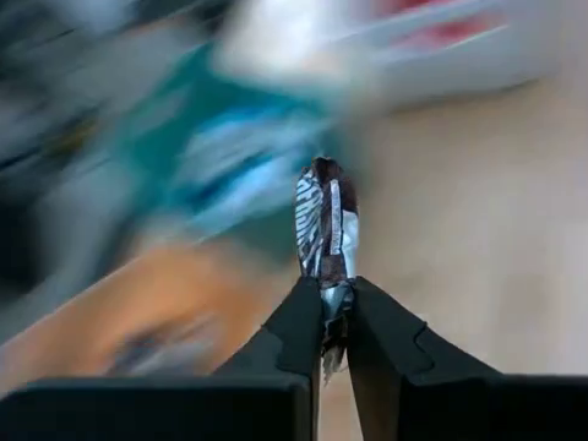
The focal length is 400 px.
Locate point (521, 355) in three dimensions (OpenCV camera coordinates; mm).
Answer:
(113, 67, 194)

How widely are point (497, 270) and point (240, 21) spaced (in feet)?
1.46

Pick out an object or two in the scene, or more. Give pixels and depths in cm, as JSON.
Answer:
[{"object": "dark-wrapped candy", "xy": [324, 233], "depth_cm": 10.5}]

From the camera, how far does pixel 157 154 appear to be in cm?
37.9

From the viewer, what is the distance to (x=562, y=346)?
0.19 meters

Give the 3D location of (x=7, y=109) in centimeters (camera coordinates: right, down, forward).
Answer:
(-184.5, -71.5, 254.4)

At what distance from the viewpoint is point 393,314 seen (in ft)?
0.26

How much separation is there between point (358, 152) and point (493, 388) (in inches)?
11.21

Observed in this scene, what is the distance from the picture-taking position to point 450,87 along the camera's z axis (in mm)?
271

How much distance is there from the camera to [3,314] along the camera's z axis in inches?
73.90

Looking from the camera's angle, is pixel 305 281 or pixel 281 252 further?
pixel 281 252

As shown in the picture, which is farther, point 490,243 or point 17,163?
point 17,163

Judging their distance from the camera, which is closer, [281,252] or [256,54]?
[281,252]

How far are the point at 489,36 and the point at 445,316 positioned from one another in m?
0.17

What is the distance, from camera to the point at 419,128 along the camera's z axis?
0.964ft

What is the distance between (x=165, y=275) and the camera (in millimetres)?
277

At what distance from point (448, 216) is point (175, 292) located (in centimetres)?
19.8

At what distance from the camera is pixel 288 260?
0.29 m
